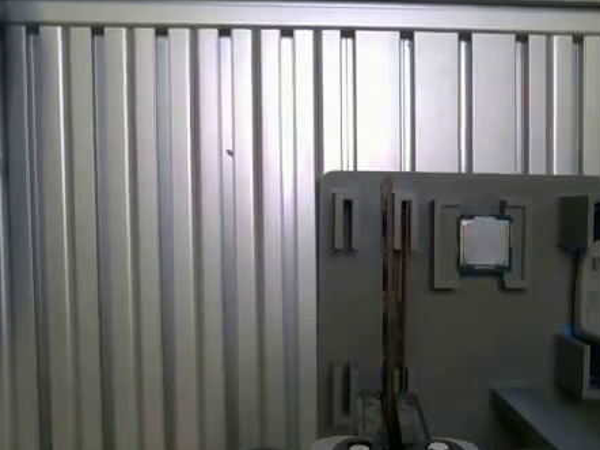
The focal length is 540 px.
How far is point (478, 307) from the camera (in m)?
0.35
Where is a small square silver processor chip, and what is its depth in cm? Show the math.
Pixel: (485, 235)
Edge pixels: (485, 216), (485, 271)
Size in the image = 271 - 216 = 55 px
Physical size ≈ 3.5 cm
Distance = focal length * physical size / size in the image = 540 * 3.5 / 55 = 34.4 cm
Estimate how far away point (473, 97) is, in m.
0.35
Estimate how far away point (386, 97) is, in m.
0.35
